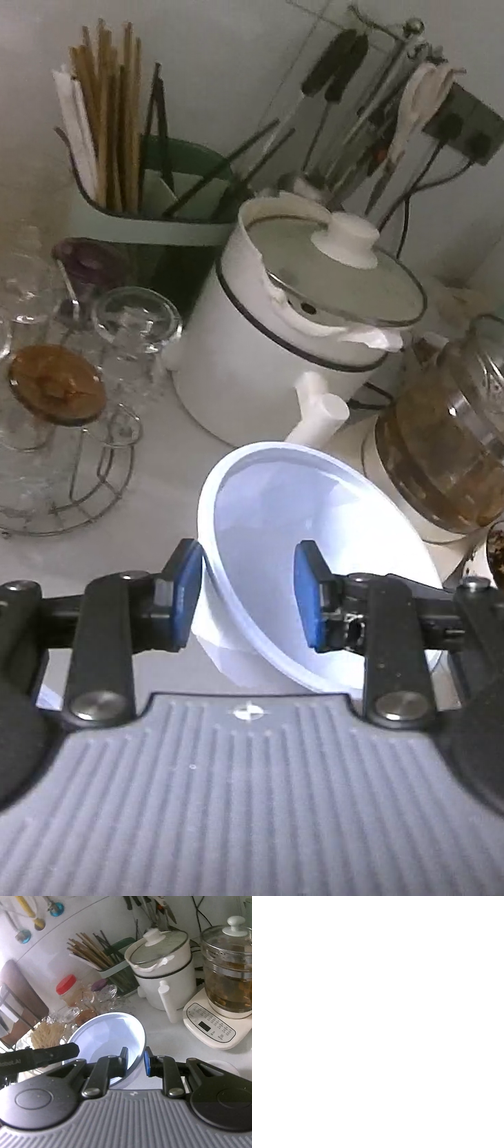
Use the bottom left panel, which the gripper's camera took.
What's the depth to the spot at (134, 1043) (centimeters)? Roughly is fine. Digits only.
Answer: 17
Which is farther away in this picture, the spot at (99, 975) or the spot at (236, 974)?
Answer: spot at (99, 975)
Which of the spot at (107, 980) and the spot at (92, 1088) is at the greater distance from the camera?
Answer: spot at (107, 980)
